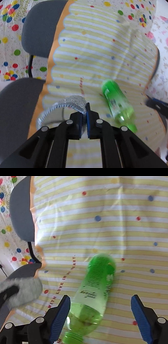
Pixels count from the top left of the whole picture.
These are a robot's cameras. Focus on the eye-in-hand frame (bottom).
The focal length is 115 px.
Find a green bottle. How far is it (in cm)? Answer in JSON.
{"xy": [97, 290], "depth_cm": 19.9}
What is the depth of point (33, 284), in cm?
21.5
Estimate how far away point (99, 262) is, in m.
0.251
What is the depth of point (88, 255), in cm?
34.2
